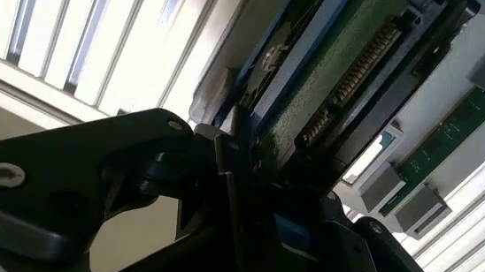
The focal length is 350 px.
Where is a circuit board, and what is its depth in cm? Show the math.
Pixel: (479, 105)
Edge pixels: (441, 123), (460, 143)
Size in the image = √((460 − 441)² + (143 − 123)²) = 28 px
True size ≈ 1.9 cm
Distance = focal length × true size / size in the image = 350 × 1.9 / 28 = 23.8 cm
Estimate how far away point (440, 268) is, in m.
0.324
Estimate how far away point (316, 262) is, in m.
0.093
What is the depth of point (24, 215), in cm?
6.3
